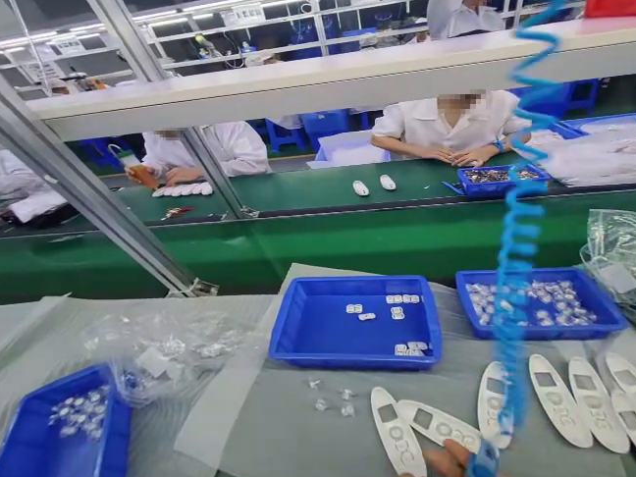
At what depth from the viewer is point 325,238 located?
118.7cm

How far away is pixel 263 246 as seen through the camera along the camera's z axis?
1.06 m

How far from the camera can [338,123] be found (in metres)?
3.05

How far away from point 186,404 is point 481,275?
55.0cm

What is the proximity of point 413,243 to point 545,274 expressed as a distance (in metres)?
0.67

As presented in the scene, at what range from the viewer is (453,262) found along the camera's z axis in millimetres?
1142

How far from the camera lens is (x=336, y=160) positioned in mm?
1710

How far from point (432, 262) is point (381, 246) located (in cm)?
20.2

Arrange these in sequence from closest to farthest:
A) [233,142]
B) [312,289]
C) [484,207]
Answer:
[312,289] → [233,142] → [484,207]

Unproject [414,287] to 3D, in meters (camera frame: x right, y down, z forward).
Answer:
(0.178, 0.119, 0.571)

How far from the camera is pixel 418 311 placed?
21.87 inches

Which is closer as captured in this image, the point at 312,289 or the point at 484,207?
the point at 312,289

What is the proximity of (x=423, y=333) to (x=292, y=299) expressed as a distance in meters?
0.23

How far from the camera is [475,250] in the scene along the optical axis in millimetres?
1194

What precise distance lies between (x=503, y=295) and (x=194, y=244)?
143.2 cm

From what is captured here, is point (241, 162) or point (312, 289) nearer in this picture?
point (312, 289)

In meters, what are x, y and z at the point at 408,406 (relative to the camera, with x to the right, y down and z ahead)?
(0.124, 0.300, 0.445)

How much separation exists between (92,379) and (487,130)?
1.34 meters

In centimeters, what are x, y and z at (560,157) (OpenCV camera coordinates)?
(75.3, -33.1, 86.9)

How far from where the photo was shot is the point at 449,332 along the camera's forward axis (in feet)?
1.73

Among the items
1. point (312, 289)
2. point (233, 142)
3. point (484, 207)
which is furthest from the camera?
point (484, 207)

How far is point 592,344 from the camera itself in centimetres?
45.5
